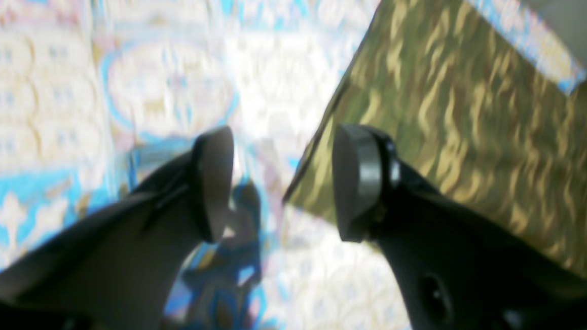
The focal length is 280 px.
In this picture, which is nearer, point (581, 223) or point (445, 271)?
point (445, 271)

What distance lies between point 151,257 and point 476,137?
1.167 feet

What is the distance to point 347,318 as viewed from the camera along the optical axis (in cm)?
19.7

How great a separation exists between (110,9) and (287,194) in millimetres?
180

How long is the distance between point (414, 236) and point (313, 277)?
0.446ft

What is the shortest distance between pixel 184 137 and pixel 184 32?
8.6 cm

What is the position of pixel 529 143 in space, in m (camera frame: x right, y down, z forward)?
(0.318, -0.029, 0.366)

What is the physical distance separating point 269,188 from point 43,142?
0.135 m

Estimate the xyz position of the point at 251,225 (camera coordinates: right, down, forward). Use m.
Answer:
(-0.028, 0.041, 0.188)

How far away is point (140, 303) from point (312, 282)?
0.469 feet

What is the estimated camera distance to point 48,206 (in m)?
0.146

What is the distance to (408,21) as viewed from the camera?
329 mm

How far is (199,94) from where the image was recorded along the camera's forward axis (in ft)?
0.650

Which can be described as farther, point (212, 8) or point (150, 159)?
point (212, 8)

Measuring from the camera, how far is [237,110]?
0.207 metres

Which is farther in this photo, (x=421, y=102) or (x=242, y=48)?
(x=421, y=102)

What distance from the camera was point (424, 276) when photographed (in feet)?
0.231

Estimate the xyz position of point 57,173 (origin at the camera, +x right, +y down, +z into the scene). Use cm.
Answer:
(-13.1, 0.5, 15.2)

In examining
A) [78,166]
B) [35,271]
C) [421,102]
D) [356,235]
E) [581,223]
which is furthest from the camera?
[581,223]

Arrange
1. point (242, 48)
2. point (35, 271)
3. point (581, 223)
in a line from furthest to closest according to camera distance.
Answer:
point (581, 223) > point (242, 48) > point (35, 271)

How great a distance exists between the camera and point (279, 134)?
0.706ft

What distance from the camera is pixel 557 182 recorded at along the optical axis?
14.45 inches

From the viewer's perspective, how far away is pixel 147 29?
0.196 metres
